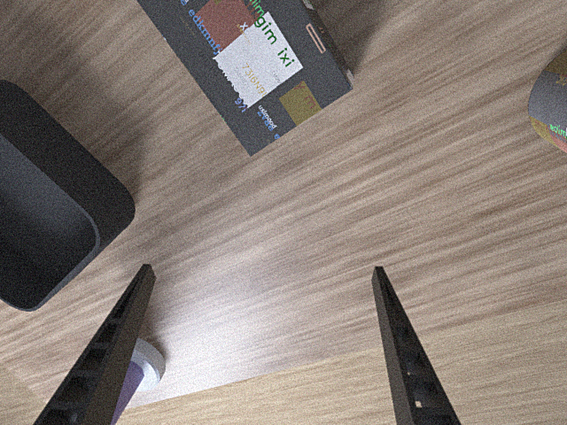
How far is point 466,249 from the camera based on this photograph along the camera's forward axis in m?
0.323

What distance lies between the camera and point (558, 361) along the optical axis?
4.543 ft

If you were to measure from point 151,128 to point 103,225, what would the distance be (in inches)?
3.95

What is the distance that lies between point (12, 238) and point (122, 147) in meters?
0.214

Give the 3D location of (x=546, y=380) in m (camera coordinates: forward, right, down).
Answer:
(1.439, 1.076, 0.687)

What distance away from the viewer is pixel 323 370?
5.487 feet

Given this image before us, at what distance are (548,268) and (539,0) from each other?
219mm

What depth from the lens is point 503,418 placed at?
1.585m

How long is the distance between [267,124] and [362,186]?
11.6 cm

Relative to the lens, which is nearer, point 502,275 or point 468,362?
point 502,275

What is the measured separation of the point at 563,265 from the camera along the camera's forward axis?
0.311 meters

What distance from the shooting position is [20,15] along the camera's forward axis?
1.000ft

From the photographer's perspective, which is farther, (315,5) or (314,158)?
(314,158)

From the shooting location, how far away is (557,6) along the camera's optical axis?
23.1cm

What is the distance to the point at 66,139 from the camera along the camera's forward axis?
343 millimetres

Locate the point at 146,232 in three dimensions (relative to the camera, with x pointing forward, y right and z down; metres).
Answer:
(0.389, -0.150, 0.022)

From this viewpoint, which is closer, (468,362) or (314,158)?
(314,158)
